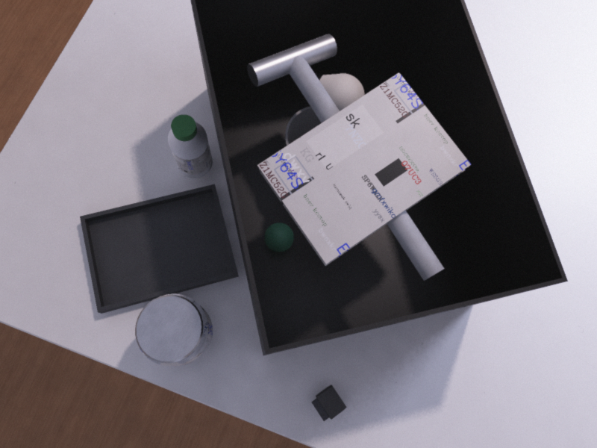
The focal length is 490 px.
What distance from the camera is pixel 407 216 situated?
1.749ft

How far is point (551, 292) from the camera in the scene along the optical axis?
706 millimetres

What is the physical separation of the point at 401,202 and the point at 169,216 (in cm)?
33.1

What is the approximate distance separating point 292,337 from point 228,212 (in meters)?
0.195

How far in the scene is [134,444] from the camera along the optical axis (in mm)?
1187

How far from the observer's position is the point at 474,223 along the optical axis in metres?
0.630

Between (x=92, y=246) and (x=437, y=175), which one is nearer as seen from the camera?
(x=437, y=175)

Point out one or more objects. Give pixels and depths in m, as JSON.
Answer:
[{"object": "plug", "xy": [328, 403], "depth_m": 0.632}, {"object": "ball", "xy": [279, 237], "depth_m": 0.652}, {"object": "hammer", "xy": [326, 110], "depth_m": 0.564}, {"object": "tray", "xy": [157, 248], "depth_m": 0.675}]

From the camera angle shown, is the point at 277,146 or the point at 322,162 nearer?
the point at 322,162

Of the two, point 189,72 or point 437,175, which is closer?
point 437,175

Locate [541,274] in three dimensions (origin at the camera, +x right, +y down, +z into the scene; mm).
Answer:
(252, 52, 513)

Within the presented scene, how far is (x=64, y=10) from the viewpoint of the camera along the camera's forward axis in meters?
1.480

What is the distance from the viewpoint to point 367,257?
69.4 centimetres

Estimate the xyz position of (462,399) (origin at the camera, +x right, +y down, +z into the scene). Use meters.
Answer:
(0.218, 0.233, 0.657)

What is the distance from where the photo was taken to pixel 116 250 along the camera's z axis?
2.196 ft

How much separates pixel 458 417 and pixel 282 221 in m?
0.351

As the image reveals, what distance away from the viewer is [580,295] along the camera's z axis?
27.86 inches

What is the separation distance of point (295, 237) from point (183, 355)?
0.747ft
